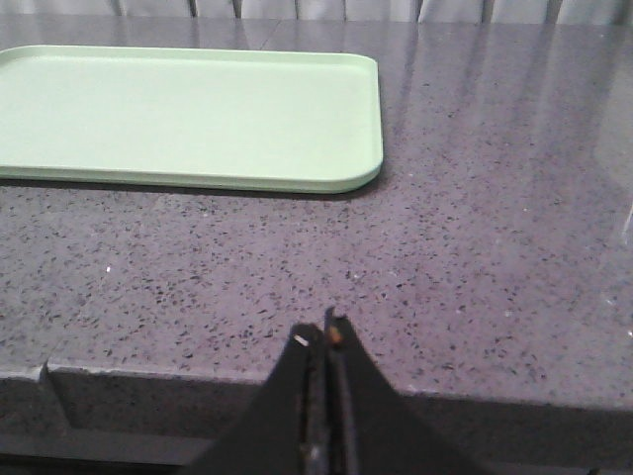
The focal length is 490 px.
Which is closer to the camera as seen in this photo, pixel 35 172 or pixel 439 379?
pixel 439 379

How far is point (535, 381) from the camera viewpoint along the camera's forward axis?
0.576ft

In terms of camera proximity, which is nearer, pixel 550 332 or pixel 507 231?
pixel 550 332

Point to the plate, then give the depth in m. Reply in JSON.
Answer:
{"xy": [189, 113], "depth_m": 0.384}

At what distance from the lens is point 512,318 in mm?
202

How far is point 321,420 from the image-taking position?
0.316ft

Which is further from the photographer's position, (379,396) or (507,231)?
(507,231)

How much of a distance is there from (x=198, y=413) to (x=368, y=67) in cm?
38.2

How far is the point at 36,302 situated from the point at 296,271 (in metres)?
0.112

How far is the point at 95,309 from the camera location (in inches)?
8.10

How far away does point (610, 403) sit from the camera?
16.8 cm

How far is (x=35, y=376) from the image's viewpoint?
17.8 cm

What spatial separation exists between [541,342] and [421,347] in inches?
1.85

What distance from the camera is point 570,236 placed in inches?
9.90

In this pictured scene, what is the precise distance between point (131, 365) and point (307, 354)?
0.112m

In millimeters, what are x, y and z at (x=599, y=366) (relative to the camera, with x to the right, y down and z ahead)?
(106, 52, 181)

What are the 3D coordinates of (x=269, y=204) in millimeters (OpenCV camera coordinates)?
(-25, -12, 277)

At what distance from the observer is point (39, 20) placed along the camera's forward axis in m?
0.701
